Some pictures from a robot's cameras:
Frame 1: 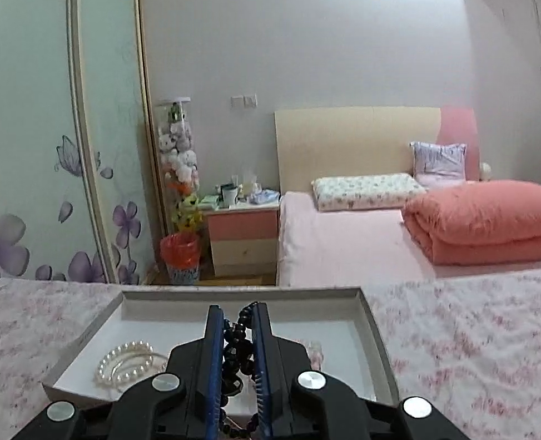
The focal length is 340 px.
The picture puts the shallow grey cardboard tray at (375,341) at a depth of 1 ft.
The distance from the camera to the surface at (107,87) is 6 ft.
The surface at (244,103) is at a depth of 7 ft.
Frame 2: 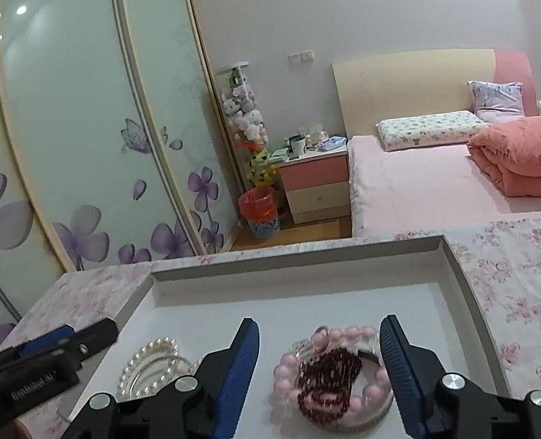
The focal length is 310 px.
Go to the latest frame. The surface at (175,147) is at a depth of 5 ft.
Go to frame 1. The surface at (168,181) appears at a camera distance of 7 ft.
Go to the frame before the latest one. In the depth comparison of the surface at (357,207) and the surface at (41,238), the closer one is the surface at (41,238).
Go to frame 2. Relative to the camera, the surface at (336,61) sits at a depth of 6 ft.
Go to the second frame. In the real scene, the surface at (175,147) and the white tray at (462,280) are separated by 6 ft, point to point.
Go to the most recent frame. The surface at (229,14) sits 6 ft from the camera.
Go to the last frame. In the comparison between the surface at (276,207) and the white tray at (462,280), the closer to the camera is the white tray at (462,280).
